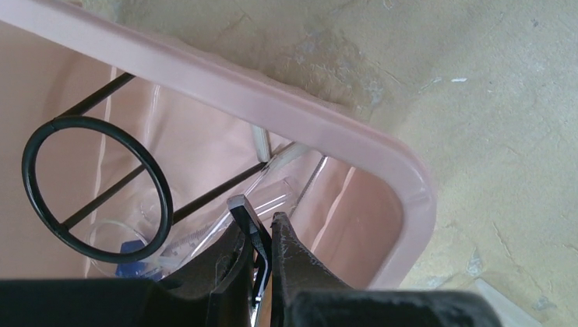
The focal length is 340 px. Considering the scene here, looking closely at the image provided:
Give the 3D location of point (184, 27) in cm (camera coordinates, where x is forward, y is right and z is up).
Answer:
(25.0, -7.9, 10.2)

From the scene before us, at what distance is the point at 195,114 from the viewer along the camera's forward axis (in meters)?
0.274

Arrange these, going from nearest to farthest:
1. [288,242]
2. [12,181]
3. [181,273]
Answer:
[181,273] → [288,242] → [12,181]

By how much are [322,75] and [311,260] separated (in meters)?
0.182

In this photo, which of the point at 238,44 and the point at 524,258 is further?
the point at 524,258

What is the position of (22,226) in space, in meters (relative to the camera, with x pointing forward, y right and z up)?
(0.210, -0.172, -0.041)

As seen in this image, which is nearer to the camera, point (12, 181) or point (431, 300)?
point (431, 300)

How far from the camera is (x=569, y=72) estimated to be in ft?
0.726

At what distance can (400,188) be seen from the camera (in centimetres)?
11.6

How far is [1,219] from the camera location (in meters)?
0.191

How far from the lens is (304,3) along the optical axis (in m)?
0.231

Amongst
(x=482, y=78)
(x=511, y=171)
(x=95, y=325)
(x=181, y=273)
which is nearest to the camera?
(x=95, y=325)

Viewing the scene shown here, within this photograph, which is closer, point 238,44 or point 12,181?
point 12,181

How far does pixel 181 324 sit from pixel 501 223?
11.58 inches

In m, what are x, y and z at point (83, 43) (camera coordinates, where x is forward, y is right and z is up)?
(0.114, -0.072, 0.042)

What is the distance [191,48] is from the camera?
0.246 metres

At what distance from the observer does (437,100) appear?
241mm

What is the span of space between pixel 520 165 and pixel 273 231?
222 mm

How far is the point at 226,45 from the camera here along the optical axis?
0.250 metres

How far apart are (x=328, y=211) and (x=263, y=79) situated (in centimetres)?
12.3

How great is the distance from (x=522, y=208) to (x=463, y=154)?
66 mm

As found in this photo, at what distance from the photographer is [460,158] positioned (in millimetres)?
254

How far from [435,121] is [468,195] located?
6.7 centimetres
